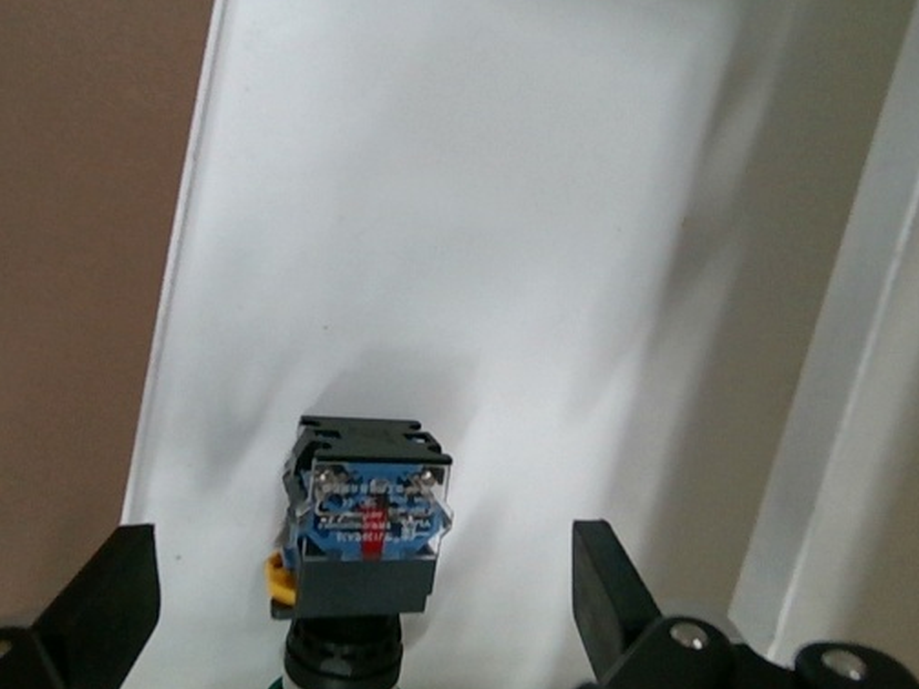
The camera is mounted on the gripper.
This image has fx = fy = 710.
Q: The button at 360,567 closer than 3 cm to the fingertips? Yes or no?
A: yes
